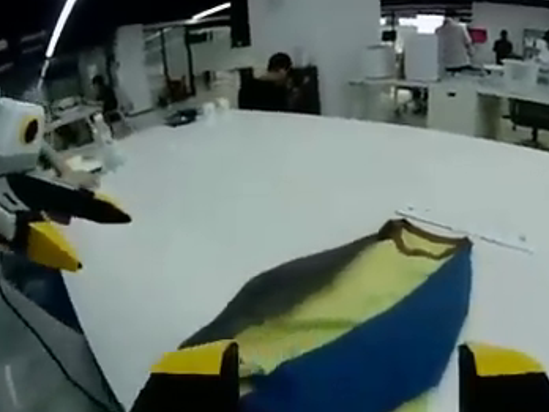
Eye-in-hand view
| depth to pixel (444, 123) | 221.0 cm. |
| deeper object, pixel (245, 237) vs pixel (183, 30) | Pixel (183, 30). |
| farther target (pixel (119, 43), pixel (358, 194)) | Pixel (119, 43). |
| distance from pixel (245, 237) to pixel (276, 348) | 29.4 cm. |
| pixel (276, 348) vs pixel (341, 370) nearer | Pixel (341, 370). |
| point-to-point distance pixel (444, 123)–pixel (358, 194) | 192.4 cm. |
